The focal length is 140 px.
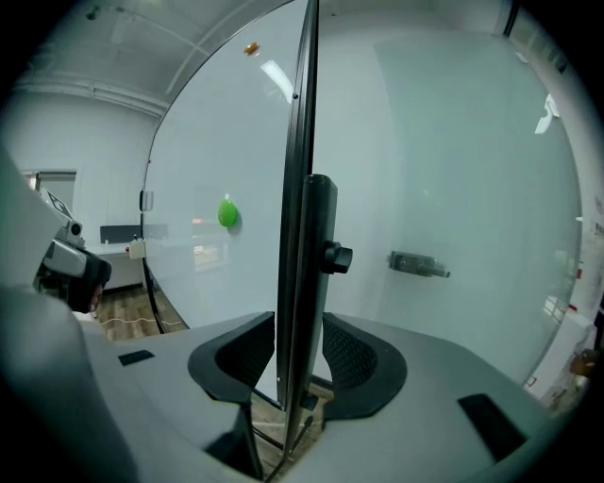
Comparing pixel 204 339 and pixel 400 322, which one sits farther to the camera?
pixel 400 322

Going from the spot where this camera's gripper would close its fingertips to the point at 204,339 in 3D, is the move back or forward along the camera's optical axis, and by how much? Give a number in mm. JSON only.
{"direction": "back", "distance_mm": 52}

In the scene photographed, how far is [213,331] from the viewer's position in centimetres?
6.5

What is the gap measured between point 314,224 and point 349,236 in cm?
48.4

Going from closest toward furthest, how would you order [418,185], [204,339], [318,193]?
[204,339] → [318,193] → [418,185]

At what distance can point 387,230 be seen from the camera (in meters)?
0.52

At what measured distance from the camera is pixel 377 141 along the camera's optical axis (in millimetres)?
494

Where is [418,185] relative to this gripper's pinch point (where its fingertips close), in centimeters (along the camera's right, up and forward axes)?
(46.8, 27.0, 33.4)

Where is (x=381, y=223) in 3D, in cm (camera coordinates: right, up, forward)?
(32.6, 7.1, 52.1)

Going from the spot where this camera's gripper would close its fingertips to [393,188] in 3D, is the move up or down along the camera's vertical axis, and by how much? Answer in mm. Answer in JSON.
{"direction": "up", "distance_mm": 265}

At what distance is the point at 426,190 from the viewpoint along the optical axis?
0.42 metres

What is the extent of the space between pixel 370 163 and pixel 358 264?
0.41m

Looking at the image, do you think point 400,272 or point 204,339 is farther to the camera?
point 400,272

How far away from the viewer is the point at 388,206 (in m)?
0.51

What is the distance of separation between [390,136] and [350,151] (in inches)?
8.29

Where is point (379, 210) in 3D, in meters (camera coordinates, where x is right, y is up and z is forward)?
(0.317, 0.120, 0.517)

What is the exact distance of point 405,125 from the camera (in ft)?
1.41

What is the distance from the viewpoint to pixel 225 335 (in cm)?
6.5

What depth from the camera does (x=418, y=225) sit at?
455 mm

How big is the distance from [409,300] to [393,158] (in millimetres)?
593

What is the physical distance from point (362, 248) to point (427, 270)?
27.2 centimetres

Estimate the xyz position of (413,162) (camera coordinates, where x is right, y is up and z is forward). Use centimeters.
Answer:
(45.6, 31.4, 43.9)

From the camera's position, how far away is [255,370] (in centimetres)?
7.1

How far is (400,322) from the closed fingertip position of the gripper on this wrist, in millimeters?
660

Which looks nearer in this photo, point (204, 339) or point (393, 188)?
point (204, 339)

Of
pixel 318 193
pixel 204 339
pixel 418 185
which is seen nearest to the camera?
pixel 204 339

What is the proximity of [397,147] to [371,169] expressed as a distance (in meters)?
0.17
